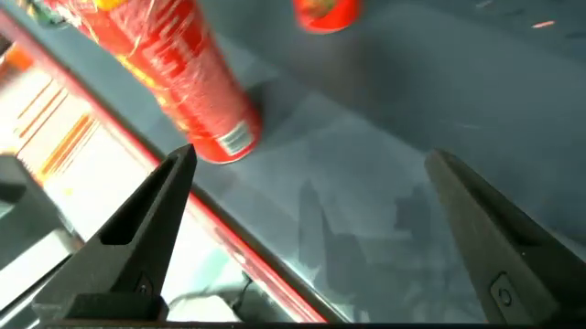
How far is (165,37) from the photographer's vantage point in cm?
15.7

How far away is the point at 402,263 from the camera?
0.229m

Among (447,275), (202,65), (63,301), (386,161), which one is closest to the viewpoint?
(63,301)

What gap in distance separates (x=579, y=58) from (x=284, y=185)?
30.0 cm

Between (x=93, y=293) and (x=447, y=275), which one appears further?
(x=447, y=275)

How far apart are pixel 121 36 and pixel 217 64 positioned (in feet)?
0.210

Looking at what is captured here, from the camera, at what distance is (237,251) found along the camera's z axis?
0.844ft

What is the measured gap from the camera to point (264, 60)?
0.340 meters

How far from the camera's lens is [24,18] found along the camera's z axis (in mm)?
461

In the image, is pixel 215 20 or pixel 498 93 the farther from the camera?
pixel 215 20

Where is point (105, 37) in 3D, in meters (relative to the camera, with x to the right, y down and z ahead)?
(-0.092, -0.063, 0.147)

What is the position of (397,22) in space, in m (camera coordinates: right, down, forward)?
(0.119, -0.158, 0.330)

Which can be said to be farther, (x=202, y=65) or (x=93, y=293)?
(x=202, y=65)

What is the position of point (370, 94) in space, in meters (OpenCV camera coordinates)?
(0.079, -0.070, 0.300)

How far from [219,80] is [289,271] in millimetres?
156

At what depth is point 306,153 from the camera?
283 millimetres

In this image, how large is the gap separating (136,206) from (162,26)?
0.349 feet

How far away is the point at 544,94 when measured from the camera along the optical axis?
0.269 m

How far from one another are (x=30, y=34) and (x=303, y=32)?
41.2 centimetres

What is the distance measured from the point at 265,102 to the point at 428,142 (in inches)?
6.49

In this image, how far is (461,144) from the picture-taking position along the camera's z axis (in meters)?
0.263

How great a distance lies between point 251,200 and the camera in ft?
0.886

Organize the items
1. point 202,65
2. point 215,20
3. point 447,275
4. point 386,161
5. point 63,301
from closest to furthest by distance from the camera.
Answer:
point 63,301 → point 202,65 → point 447,275 → point 386,161 → point 215,20
